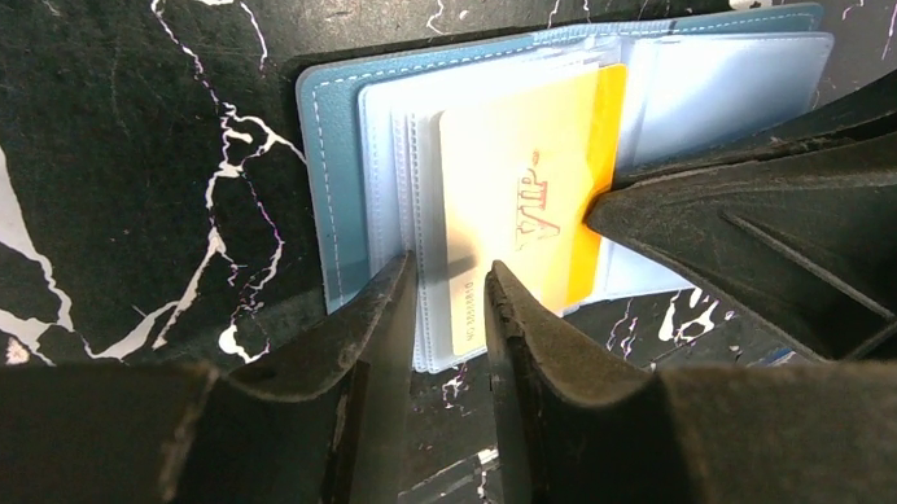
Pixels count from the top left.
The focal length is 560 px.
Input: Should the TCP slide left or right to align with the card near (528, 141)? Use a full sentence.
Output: The card near (528, 141) is positioned to the gripper's right.
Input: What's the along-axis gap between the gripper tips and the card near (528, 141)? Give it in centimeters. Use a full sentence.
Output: Projected onto the approach axis, the distance from the fingertips to the card near (528, 141) comes to 2.3 cm.
